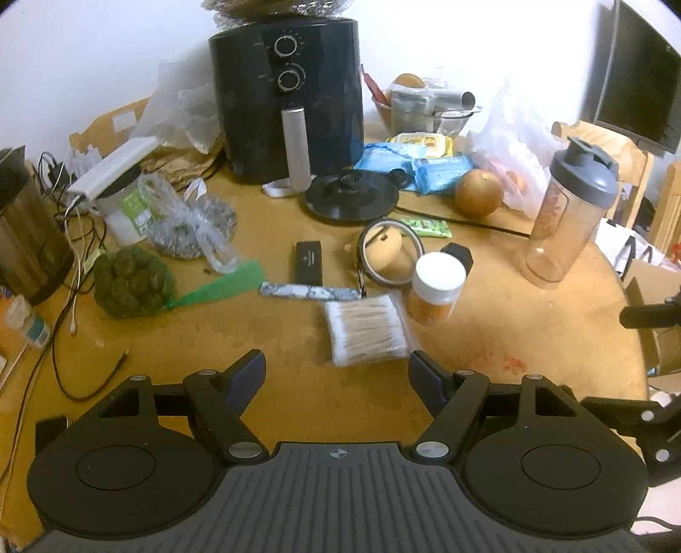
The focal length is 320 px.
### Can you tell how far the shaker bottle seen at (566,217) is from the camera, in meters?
0.286 meters.

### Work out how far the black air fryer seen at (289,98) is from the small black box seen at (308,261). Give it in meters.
0.253 meters.

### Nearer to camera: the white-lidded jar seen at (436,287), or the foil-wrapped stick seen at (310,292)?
The white-lidded jar.

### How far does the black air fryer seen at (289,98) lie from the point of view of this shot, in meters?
0.412 meters.

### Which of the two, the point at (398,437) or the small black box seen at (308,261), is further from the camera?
The small black box seen at (308,261).

